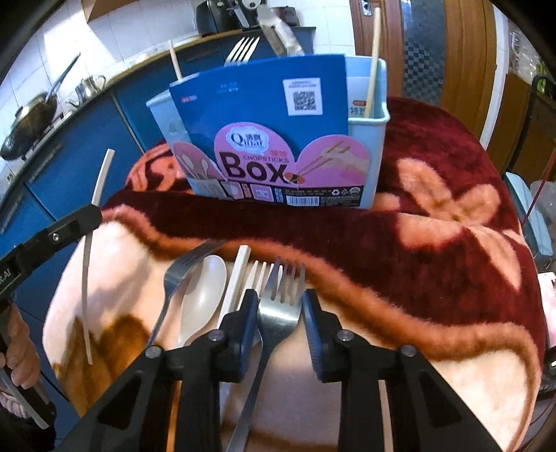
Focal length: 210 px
the spot at pixel (205,250) distance to camera: 15.6 cm
greater camera distance (the spot at pixel (326,168), the spot at pixel (290,203)): the spot at pixel (290,203)
the spot at pixel (420,243) depth estimate: 13.2 cm
range to the spot at pixel (174,306): 14.1 cm
further back: the spot at pixel (392,225) or the spot at pixel (450,314): the spot at pixel (392,225)
the spot at pixel (174,306) / the spot at pixel (450,314) distance: 19.4 cm
